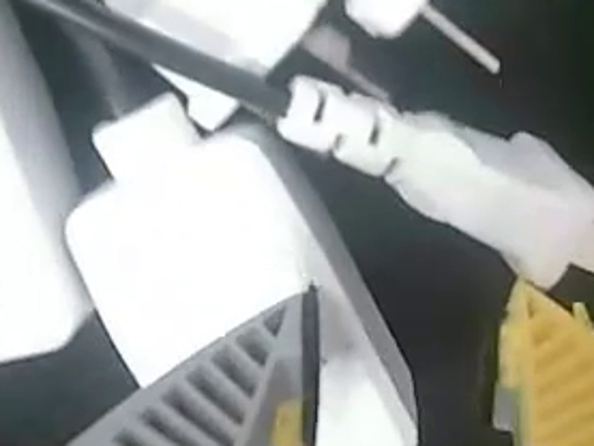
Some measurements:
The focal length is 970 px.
The surface at [106, 247] sits 12.4 cm from the camera.
In camera coordinates, the surface at [256, 56] has a depth of 11.2 cm.
The distance from the camera to the surface at [425, 204] is 12.0 cm.
Measured from the camera, the surface at [500, 7] is 12.4 cm away.
The depth of the surface at [144, 350] is 12.8 cm.
From where the picture was taken, the surface at [380, 389] is about 13.1 cm away.
From the lens, the surface at [520, 215] is about 11.9 cm away.
